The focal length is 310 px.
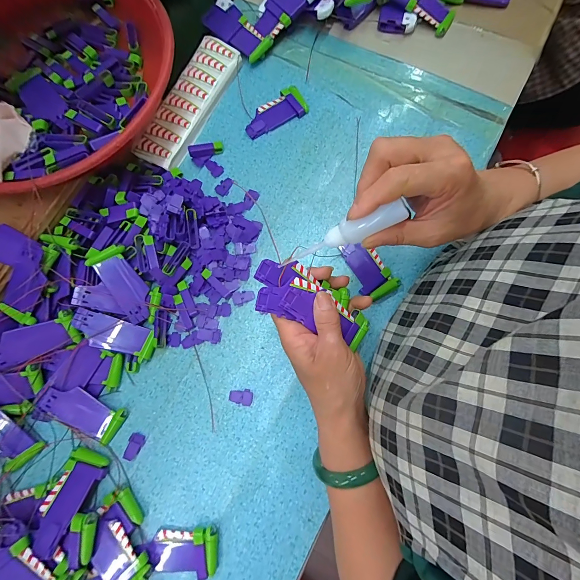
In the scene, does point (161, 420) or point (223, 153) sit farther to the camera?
point (223, 153)

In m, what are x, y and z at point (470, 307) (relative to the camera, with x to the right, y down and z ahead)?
(0.129, 0.013, 0.220)

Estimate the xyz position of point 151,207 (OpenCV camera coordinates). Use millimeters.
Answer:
(-167, -99, 373)

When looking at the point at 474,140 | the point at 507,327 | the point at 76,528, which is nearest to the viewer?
the point at 507,327

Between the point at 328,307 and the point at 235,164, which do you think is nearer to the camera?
the point at 328,307

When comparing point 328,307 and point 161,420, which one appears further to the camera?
point 161,420

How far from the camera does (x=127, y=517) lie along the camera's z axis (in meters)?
0.322

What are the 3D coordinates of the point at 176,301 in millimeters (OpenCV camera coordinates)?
(-135, 13, 367)

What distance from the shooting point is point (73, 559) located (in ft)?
0.975

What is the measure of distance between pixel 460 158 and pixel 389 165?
44 mm

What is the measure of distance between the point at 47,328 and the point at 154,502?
22.2 centimetres

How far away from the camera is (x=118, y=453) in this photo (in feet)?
1.121

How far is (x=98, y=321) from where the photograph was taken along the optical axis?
0.346 m

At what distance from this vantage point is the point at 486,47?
1.445 ft

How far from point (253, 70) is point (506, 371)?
482 millimetres

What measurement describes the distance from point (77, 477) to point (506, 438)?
392 mm

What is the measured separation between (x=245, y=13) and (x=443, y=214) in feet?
1.463

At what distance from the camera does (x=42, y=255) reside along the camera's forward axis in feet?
1.054

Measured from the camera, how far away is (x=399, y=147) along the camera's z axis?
0.208m

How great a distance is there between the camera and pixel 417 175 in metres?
0.200

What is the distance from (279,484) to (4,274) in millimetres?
370

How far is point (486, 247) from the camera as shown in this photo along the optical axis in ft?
0.788

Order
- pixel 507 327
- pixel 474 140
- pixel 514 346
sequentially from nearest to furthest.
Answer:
pixel 514 346
pixel 507 327
pixel 474 140
